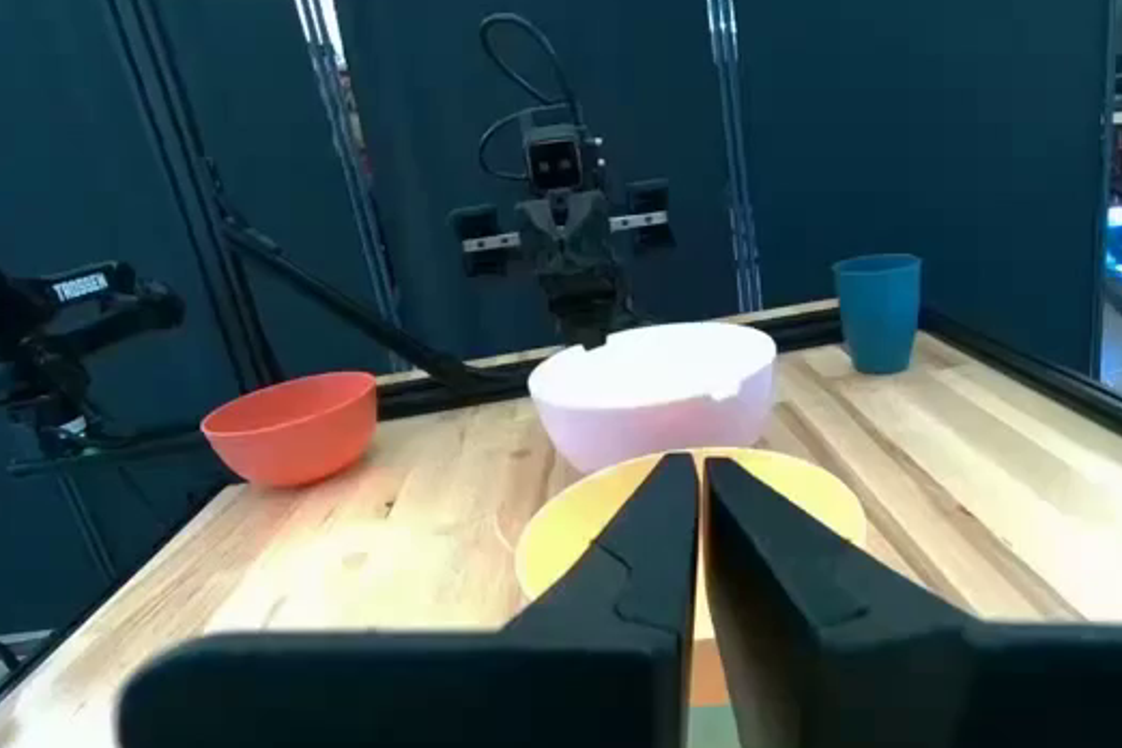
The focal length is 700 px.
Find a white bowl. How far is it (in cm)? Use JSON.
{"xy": [684, 368], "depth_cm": 58.4}
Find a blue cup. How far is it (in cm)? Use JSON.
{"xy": [875, 278], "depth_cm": 62.8}
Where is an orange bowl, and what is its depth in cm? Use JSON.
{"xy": [286, 435], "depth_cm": 57.9}
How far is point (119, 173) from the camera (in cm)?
148.2
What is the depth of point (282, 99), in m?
1.59
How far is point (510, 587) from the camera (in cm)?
42.8
